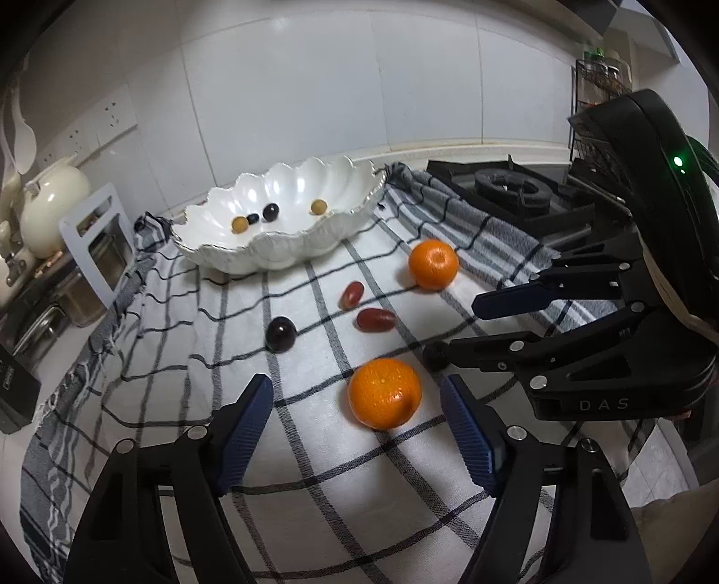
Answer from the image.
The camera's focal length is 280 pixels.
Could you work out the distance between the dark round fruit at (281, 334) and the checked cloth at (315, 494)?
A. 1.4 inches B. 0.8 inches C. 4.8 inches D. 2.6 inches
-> C
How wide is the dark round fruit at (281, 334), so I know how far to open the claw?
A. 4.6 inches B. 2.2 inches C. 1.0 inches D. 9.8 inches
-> C
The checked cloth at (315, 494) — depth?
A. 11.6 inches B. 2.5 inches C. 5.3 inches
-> C
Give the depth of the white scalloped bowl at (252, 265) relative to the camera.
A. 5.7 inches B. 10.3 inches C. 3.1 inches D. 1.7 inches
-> B
